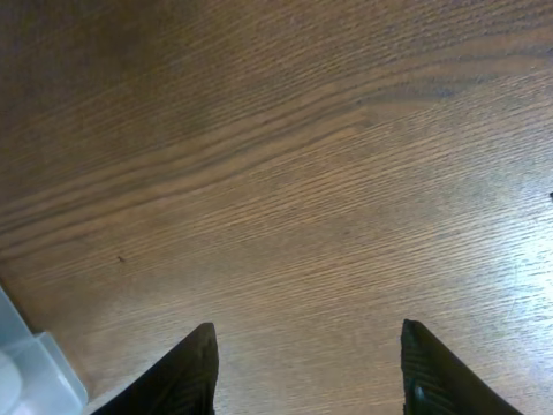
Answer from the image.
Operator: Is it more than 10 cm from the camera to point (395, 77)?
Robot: yes
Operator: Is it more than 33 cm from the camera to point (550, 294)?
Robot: no
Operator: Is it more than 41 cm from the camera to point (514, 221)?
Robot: no
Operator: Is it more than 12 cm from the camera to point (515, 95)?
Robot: yes
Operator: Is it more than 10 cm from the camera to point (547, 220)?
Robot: yes
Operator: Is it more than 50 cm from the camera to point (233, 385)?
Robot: no
